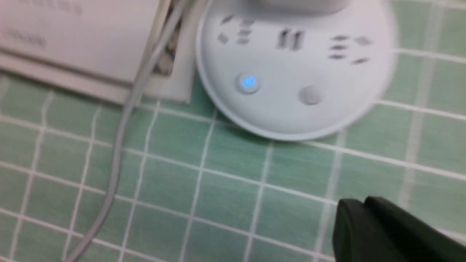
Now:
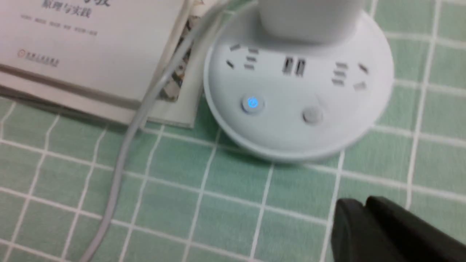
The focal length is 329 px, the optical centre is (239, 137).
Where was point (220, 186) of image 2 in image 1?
[219, 163]
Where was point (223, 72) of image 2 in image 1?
[216, 47]
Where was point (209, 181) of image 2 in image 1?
[208, 159]
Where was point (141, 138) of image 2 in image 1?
[137, 114]
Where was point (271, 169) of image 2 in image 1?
[270, 147]
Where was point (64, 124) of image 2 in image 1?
[59, 100]
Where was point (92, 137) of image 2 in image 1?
[88, 113]
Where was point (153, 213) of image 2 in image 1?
[155, 189]
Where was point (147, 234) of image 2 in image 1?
[150, 209]
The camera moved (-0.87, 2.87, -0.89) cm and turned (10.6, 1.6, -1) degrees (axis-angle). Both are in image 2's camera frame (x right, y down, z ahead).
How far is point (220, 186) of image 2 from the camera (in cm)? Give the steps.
In image 1: (219, 163)
Lens distortion: small
Without the rotation = (219, 163) rotated by (-10.6, -1.6, 1) degrees = (208, 226)
Shift in y = 226 - 186 = 40 px
Pixels from centre = 226 - 137 = 89 px
Depth = (focal length × move down - pixels from centre × move ahead) / shift = (329 × 2.87 - 89 × (-0.89)) / 40 = (944.23 - (-79.21)) / 40 = 1023.44 / 40 = 25.6 cm
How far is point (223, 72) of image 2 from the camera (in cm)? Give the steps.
In image 1: (216, 47)
Lens distortion: small
Without the rotation = (216, 47) rotated by (-10.6, -1.6, 1) degrees = (209, 109)
Shift in y = 109 - 72 = 37 px
Pixels from centre = 109 - 137 = -28 px
Depth = (focal length × move down - pixels from centre × move ahead) / shift = (329 × 2.87 - (-28) × (-0.89)) / 37 = (944.23 - 24.92) / 37 = 919.31 / 37 = 24.8 cm
